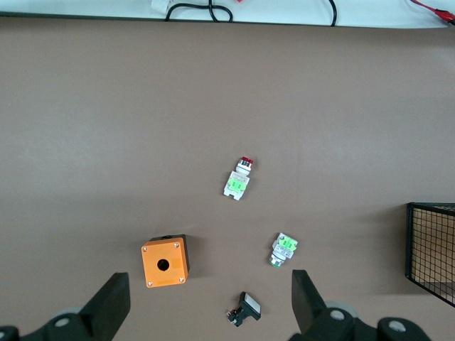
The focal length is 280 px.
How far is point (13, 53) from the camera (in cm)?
54.4
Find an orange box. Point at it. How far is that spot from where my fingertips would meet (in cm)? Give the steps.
Where the fingertips would meet: at (212, 277), depth ≈ 16.4 cm
Orange box: at (165, 253), depth ≈ 49.6 cm
Forward = object depth - fingertip depth = 49.6 - 16.4 = 33.2 cm
Right of the fingertips ≈ -10.6 cm
Down from the fingertips ≈ 8.3 cm
Distance = √(forward² + right² + down²) = √(33.2² + (-10.6)² + 8.3²) = 35.8 cm
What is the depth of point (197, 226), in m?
0.56
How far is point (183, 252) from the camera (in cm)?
52.0
